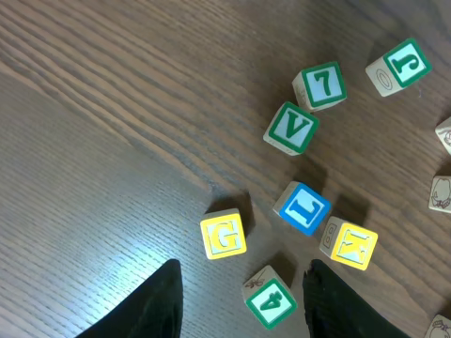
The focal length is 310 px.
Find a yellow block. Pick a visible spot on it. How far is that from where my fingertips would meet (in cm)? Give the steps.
Where the fingertips would meet: at (237, 277), depth ≈ 9.5 cm
Yellow block: at (356, 239), depth ≈ 23.1 cm
Forward = object depth - fingertip depth = 23.1 - 9.5 = 13.6 cm
Right of the fingertips ≈ 8.9 cm
Down from the fingertips ≈ 2.0 cm
Total distance = sqrt(forward^2 + right^2 + down^2) = sqrt(13.6^2 + 8.9^2 + 2.0^2) = 16.4 cm
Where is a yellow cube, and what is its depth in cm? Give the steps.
Position in the image: (225, 243)
Edges: (218, 212), (227, 255)
Apparent size = sqrt((227 - 218)^2 + (255 - 212)^2) = 44 px
True size ≈ 3.3 cm
Distance = focal length * true size / apparent size = 310 * 3.3 / 44 = 23.2 cm
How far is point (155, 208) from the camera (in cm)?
25.3
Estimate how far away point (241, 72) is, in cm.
25.7
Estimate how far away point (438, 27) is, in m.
0.265
